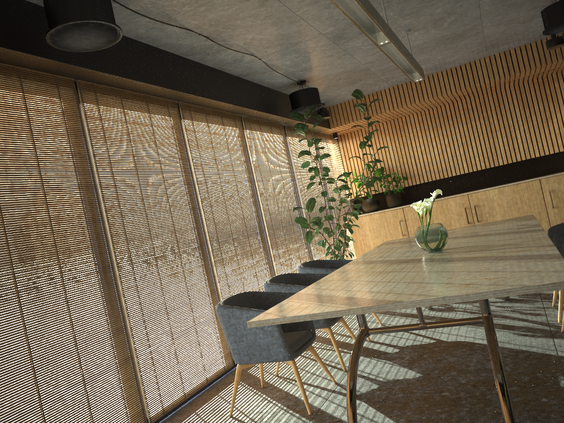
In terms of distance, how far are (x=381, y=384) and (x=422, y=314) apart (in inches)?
41.0

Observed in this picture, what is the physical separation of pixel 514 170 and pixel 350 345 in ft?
19.9

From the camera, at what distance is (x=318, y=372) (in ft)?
15.4

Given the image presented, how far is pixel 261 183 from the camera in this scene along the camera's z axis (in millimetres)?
6999

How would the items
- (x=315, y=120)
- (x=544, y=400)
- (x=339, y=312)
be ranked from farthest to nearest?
(x=315, y=120) → (x=544, y=400) → (x=339, y=312)

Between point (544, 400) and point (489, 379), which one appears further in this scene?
point (489, 379)

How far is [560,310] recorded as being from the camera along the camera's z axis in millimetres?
4607

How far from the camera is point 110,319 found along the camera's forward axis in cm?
401

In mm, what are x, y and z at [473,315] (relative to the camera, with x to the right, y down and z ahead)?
(2149, 1166, 5484)

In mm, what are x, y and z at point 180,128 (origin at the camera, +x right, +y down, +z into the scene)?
(-1138, -934, 5469)

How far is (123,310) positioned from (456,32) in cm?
555

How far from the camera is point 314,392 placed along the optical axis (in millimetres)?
4190

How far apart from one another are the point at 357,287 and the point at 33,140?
8.70 ft

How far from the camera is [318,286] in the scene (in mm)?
3883

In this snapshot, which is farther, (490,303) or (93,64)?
(490,303)

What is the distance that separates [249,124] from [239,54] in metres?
1.47

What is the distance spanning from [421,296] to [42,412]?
2634 millimetres

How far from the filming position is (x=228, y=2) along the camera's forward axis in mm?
4337

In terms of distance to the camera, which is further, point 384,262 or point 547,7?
point 547,7

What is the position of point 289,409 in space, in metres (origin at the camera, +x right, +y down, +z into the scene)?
(0.06, 1.60, 3.94)

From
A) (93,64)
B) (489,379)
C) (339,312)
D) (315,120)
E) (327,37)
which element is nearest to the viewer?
(339,312)

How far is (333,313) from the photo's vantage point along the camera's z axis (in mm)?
2802

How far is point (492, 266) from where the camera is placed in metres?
3.10
